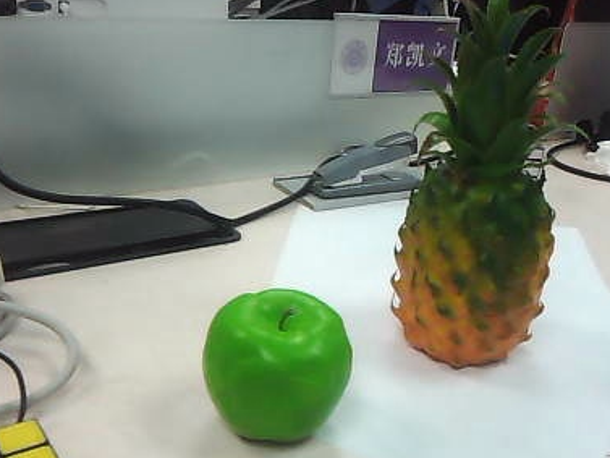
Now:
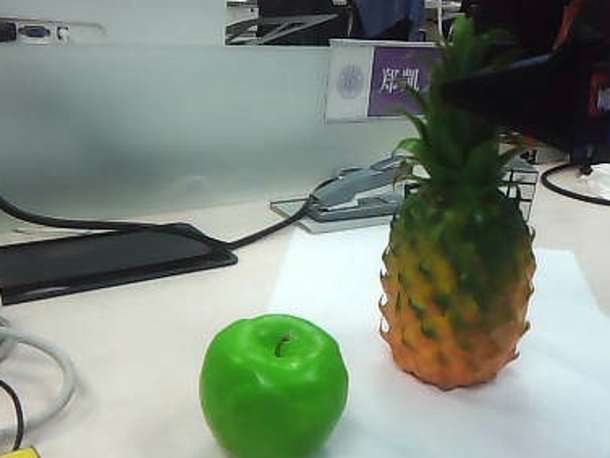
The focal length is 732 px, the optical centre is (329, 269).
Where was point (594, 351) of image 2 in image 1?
[599, 328]
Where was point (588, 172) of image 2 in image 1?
[594, 149]
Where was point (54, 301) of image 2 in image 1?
[56, 277]
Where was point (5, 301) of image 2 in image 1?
[7, 277]
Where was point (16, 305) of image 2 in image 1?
[19, 280]
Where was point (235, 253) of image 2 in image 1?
[238, 229]
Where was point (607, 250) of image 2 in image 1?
out of view
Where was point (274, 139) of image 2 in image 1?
[277, 115]
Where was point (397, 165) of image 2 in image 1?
[402, 141]
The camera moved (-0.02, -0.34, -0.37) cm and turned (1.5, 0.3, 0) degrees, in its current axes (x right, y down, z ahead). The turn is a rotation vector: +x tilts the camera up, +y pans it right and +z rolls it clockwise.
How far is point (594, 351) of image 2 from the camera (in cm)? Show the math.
Match in image 1: (599, 328)
Lens distortion: small
Corrected for the turn = (599, 328) rotated by (-1.5, -0.3, 0) degrees = (595, 347)
Shift in y = 347 - 351 = -4 px, too small to triangulate
Depth by eye ~ 55.0 cm
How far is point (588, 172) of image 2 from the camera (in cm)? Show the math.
Match in image 1: (594, 149)
Lens distortion: small
Corrected for the turn = (594, 149) rotated by (-1.5, -0.3, 0) degrees = (589, 169)
Shift in y = 169 - 172 = -3 px, too small to triangulate
Depth by eye ~ 102.6 cm
